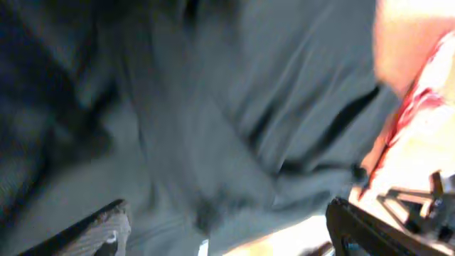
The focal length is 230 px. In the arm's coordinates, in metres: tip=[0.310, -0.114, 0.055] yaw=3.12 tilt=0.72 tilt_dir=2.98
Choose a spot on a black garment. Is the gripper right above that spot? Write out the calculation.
Black garment: at (249, 118)
Where the gripper would land: (155, 140)
Gap right in the picture ≈ 0.079 m
Gap up in the picture ≈ -0.012 m, after correcting for the viewing angle (in raw pixels, the point is above the landing spot)
Picture right, in the arm's axes = (cos(yaw), sin(yaw)) = (cos(3.12), sin(3.12)) = (-1.000, 0.022)
Picture up, in the arm's axes = (-sin(yaw), cos(yaw)) = (-0.022, -1.000)
Move = gap right * picture right + gap up * picture up = 0.079 * (-1.000, 0.022) + (-0.012) * (-0.022, -1.000) = (-0.079, 0.014) m
New position = tip + move = (0.310, -0.114) + (-0.079, 0.014) = (0.231, -0.100) m
Distance to move = sqrt((-0.079)^2 + 0.014^2) = 0.080 m
Lined up (within 0.02 m)? 0.080 >= 0.02, so no
